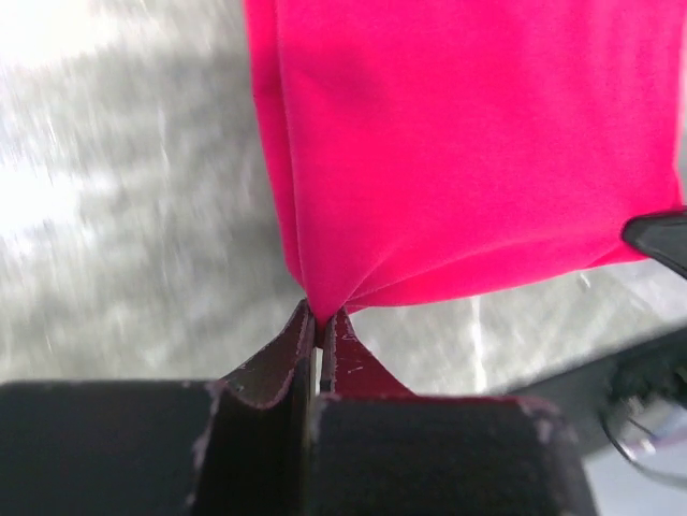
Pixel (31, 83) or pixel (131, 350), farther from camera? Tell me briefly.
It's pixel (131, 350).
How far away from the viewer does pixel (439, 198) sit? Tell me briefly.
Estimated at 0.178 m.
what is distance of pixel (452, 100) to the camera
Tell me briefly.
It's roughly 0.167 m from the lens.
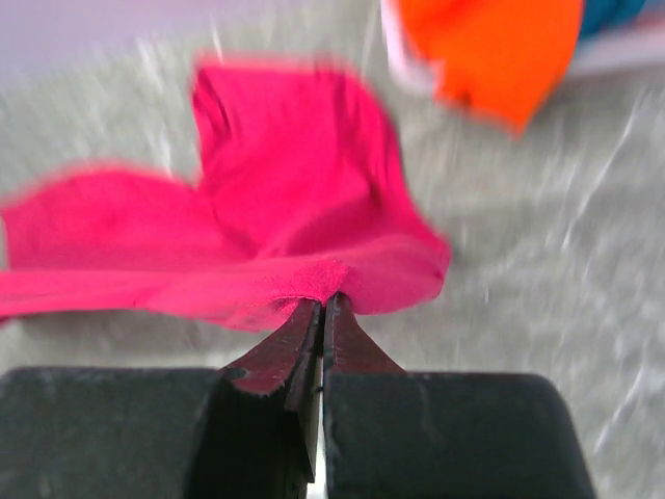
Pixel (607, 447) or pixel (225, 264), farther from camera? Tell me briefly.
It's pixel (225, 264).
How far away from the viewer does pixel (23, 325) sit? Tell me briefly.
Estimated at 0.535 m.
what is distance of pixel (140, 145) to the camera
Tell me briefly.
It's roughly 0.559 m from the lens.
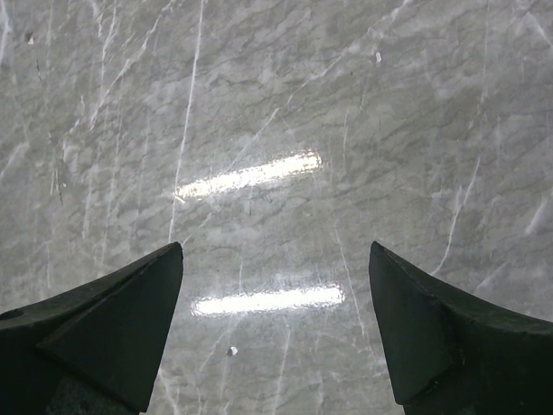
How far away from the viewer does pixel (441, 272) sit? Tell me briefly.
Estimated at 0.245 m.
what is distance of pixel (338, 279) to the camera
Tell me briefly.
It's roughly 0.272 m from the lens.
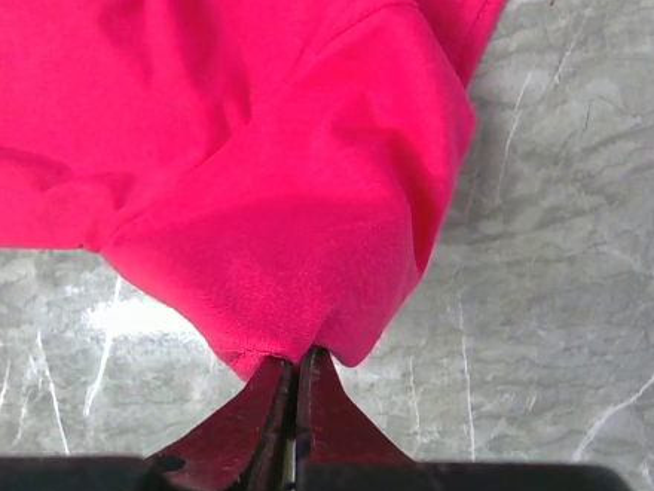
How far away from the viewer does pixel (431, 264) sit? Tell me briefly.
Estimated at 0.239 m.
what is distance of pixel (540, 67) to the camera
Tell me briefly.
It's roughly 0.219 m from the lens.
